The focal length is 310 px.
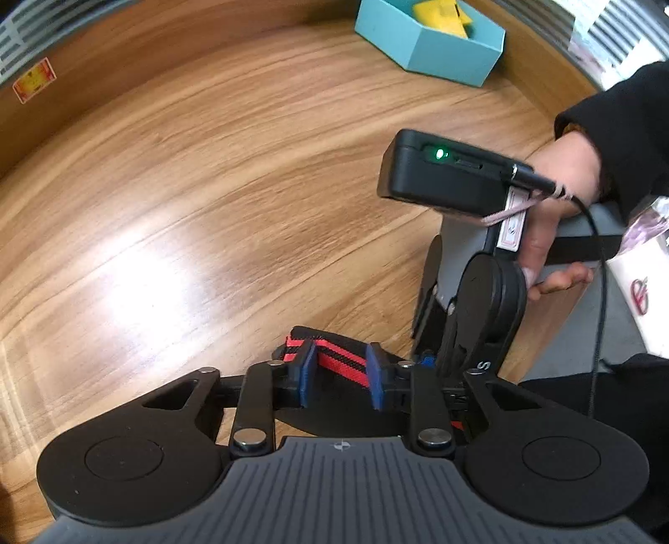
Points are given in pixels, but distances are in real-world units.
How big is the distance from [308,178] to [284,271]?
10.9 centimetres

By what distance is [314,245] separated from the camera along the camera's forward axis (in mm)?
301

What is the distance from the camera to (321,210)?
315 mm

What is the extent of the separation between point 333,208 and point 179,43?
1.304 feet

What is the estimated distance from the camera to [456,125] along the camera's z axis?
0.39 meters

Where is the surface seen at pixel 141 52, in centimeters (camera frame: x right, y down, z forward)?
(-31.0, -35.0, 31.4)

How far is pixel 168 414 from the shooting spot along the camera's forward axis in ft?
0.21

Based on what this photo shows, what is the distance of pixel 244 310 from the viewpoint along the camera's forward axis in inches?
10.68

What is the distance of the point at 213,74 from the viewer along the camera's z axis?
0.37 metres

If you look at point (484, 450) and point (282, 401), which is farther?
point (282, 401)

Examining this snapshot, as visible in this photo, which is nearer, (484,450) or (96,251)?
(484,450)

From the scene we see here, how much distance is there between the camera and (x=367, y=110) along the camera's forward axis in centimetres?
37.5

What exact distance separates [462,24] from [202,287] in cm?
61.5

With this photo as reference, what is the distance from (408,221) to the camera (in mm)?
325

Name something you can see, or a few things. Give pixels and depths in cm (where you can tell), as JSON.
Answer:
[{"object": "red-and-yellow sticker", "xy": [34, 80]}, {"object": "black box", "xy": [443, 176]}, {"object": "wood-grain table", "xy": [218, 176], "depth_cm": 31.2}, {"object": "red-and-black striped strap", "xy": [334, 359]}, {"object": "teal box", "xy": [435, 45], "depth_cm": 37.4}]

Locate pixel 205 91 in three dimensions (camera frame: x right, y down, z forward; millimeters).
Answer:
(-191, -263, 355)

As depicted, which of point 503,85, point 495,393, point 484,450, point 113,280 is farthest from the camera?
point 503,85

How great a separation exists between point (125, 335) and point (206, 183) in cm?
18.0
